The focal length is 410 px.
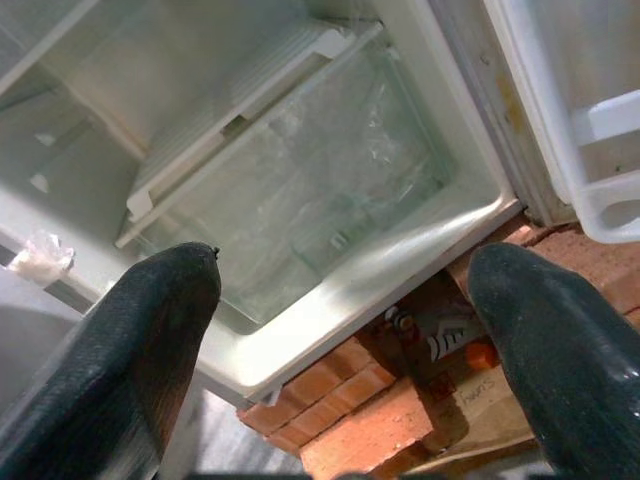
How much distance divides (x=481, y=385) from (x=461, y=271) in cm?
19.8

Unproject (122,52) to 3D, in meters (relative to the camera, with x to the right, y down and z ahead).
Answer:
(-0.296, -0.286, 0.596)

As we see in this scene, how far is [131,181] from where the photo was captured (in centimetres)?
58.8

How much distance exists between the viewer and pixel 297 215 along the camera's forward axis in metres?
0.52

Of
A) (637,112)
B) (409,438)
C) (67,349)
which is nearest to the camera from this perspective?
(67,349)

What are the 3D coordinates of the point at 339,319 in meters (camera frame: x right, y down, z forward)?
(0.023, 0.096, 0.512)

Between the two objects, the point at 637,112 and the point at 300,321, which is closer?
the point at 637,112

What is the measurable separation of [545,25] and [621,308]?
322 mm

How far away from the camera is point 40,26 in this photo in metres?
0.35

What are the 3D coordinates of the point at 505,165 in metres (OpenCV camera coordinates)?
(0.195, -0.083, 0.423)

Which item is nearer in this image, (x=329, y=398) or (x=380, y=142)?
(x=380, y=142)

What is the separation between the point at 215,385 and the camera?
1.652ft

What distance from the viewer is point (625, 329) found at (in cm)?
6.1

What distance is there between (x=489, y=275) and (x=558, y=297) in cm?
2.2

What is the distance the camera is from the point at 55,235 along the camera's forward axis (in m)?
0.39

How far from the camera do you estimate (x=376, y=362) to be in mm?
577

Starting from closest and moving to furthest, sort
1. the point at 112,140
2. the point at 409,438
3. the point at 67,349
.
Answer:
the point at 67,349 < the point at 409,438 < the point at 112,140

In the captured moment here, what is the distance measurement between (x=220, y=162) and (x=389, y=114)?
204mm

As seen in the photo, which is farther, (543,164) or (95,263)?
(95,263)

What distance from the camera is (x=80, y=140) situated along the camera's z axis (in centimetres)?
53.7

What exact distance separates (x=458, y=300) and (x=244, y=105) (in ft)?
1.57

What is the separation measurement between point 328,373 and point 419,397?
13.3cm

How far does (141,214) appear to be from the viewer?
0.46 m
